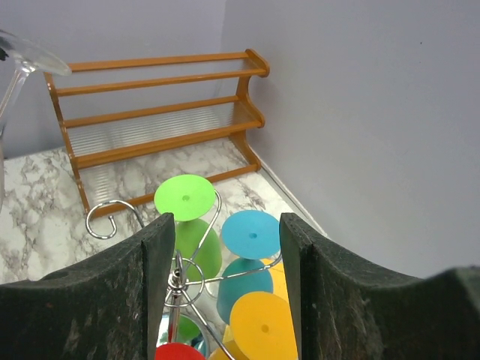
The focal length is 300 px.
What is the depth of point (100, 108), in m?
0.788
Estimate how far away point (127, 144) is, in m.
0.693
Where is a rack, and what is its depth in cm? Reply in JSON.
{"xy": [99, 140], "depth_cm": 67.7}
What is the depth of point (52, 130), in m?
0.825
